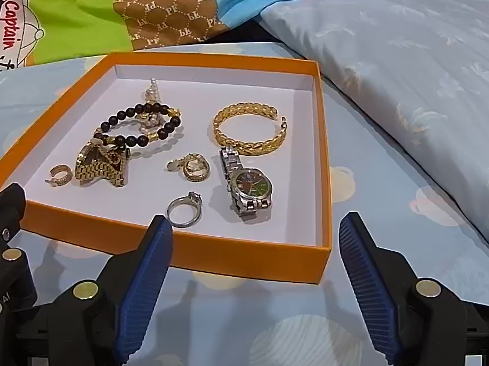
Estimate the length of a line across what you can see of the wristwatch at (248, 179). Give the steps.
Physical span ≈ 2.4 cm
Endpoints: (227, 185), (265, 175)
Span in pixels = √((265 − 227)² + (185 − 175)²) = 39 px
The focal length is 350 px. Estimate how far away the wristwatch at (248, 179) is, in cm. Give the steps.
Depth = focal length × physical span ÷ span in pixels = 350 × 2.4 ÷ 39 = 21.5 cm
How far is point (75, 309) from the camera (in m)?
0.064
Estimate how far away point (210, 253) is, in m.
0.158
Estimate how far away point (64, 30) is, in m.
0.441
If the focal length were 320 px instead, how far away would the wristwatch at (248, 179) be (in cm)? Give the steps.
Depth = focal length × physical span ÷ span in pixels = 320 × 2.4 ÷ 39 = 19.7 cm
